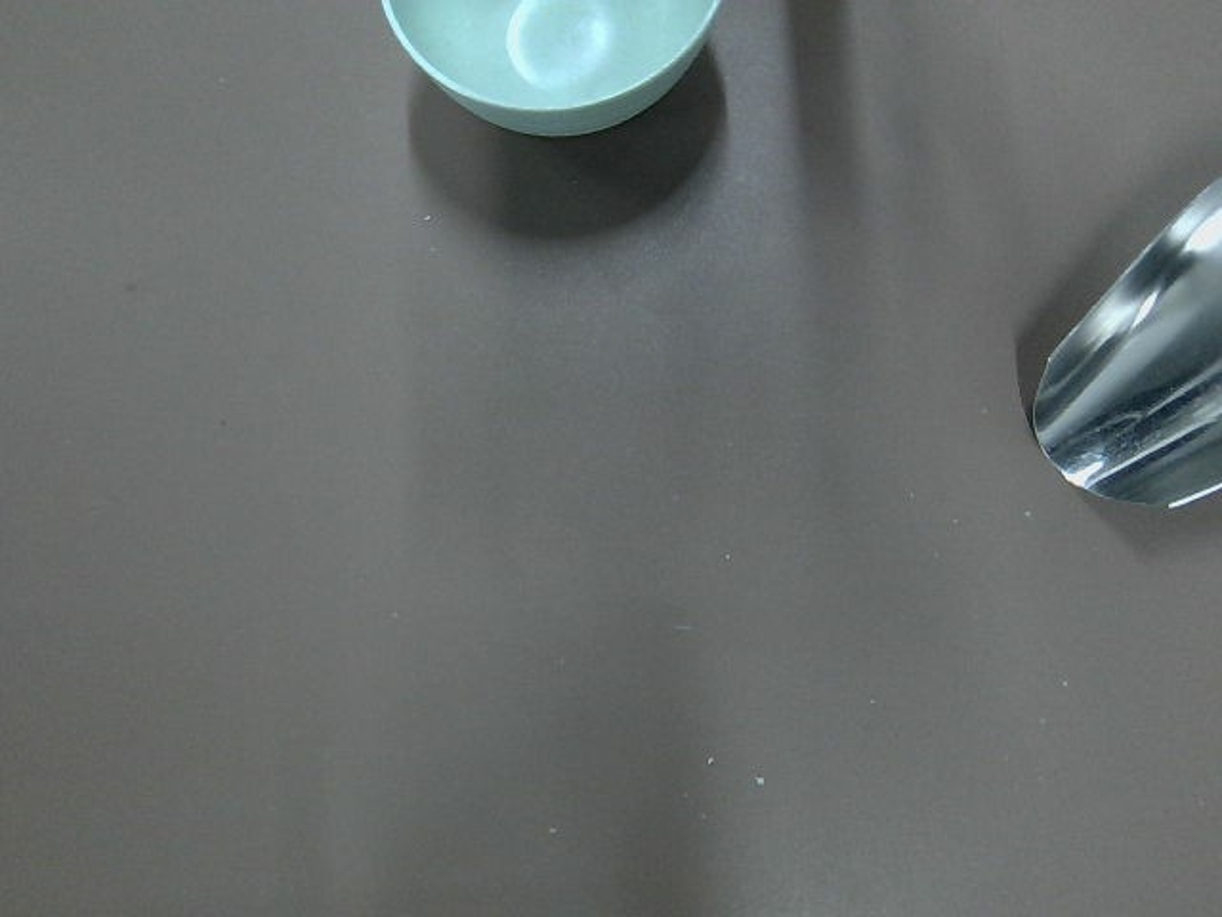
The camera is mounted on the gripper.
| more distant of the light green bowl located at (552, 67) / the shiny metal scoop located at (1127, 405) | The light green bowl |
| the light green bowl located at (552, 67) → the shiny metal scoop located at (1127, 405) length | 10.5 inches |
